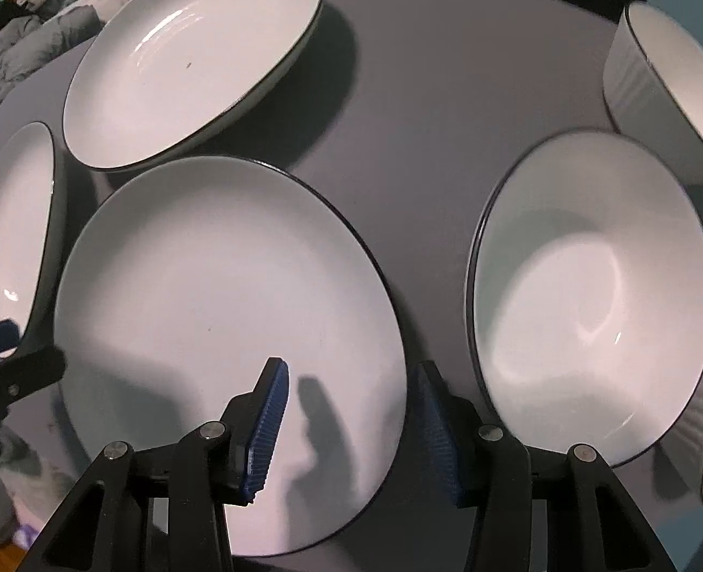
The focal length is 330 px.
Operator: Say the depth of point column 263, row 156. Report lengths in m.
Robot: Approximately 0.125 metres
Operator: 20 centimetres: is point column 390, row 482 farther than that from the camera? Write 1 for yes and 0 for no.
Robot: 0
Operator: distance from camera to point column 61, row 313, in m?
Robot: Approximately 0.127 metres
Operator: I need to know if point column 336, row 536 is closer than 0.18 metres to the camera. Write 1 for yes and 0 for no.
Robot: 1
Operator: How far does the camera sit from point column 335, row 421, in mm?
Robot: Approximately 122 millimetres
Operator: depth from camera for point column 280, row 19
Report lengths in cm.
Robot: Approximately 12.0 centimetres
